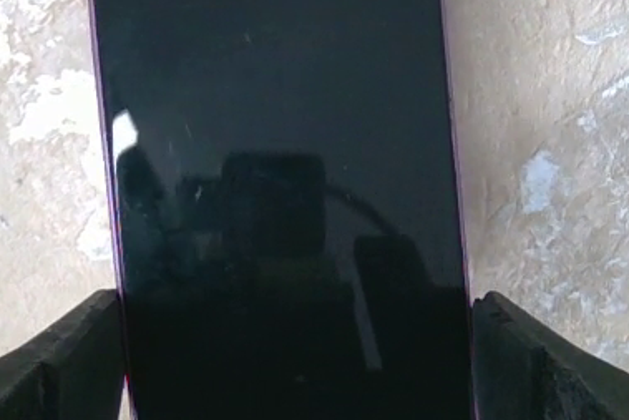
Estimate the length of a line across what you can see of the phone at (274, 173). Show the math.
Actual size ≈ 6.8 cm
Opposite edges: (110, 188), (454, 157)
Size in the image = √((454 − 110)² + (188 − 157)²) = 345 px
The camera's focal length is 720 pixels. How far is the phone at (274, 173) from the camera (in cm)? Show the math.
Depth = focal length × actual size / size in the image = 720 × 6.8 / 345 = 14.2 cm
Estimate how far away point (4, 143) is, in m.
0.202
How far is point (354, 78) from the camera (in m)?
0.140
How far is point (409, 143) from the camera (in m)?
0.141
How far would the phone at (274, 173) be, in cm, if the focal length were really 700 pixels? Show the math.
Depth = focal length × actual size / size in the image = 700 × 6.8 / 345 = 13.8 cm
